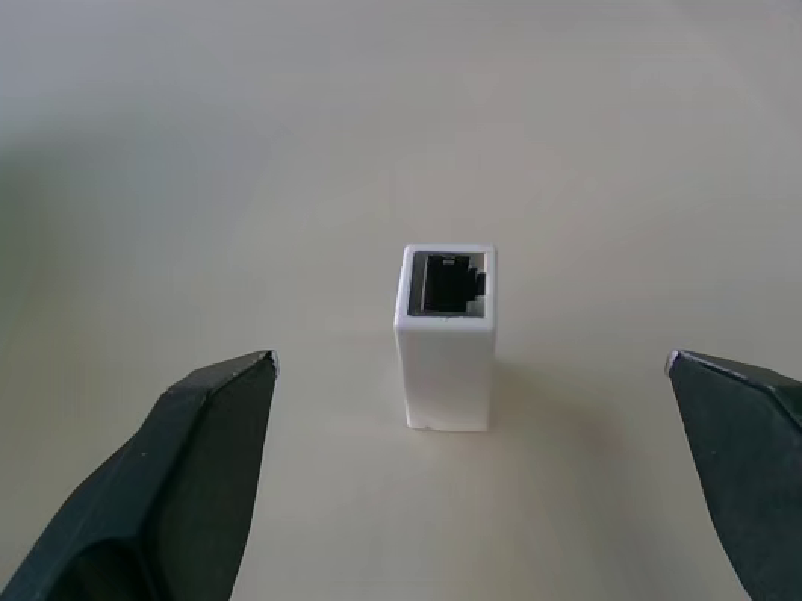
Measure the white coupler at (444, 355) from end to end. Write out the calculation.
True size ≈ 4.1 cm
Edges: (444, 246), (444, 430)
Size in the image = 430 − 246 = 184 px
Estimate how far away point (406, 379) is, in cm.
12.3
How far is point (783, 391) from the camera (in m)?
0.077
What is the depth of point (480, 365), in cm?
11.9
